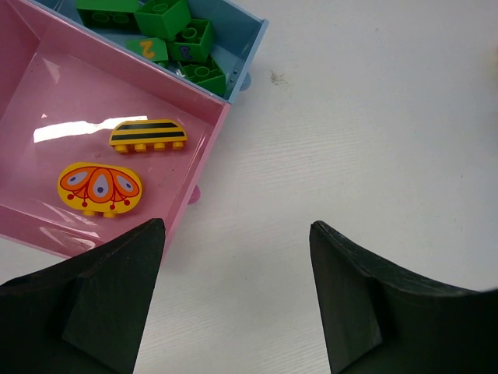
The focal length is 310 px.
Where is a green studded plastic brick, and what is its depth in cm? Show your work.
Position in the image: (161, 19)
Edges: (136, 20), (190, 20)
Size in pixels = 190 - 136 = 54 px
Physical size ≈ 4.3 cm
Depth = focal length * physical size / size in pixels = 310 * 4.3 / 54 = 24.7 cm
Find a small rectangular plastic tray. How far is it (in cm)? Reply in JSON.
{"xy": [70, 86], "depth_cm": 26.3}
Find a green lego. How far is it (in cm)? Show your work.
Position in the image: (192, 46)
Edges: (189, 62), (192, 20)
Size in pixels = sqrt((192 - 189)^2 + (62 - 20)^2) = 42 px
Physical size ≈ 3.6 cm
Depth = focal length * physical size / size in pixels = 310 * 3.6 / 42 = 26.6 cm
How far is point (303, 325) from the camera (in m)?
0.330
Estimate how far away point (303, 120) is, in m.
0.325
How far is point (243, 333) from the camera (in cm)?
31.3
